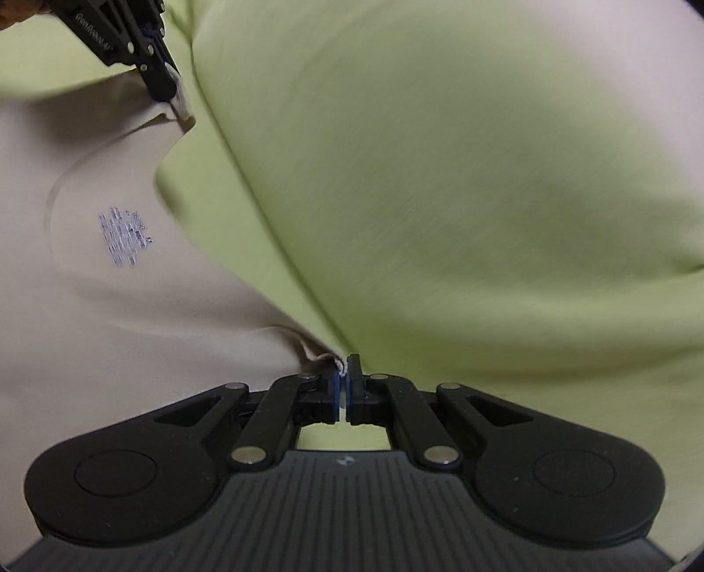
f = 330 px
Query: Guess how far the spot at pixel 280,95 is from the lens. Measure in cm. Answer in a sentence.
Result: It's about 30.2cm away.
Query: The spot at pixel 401,253 — depth (cm)? Tell me briefly.
Result: Estimated at 26.9cm.
Query: Distance, the spot at pixel 434,119 to the spot at pixel 384,227 (cm)? Answer in a sentence.
Result: The distance is about 10.1cm.
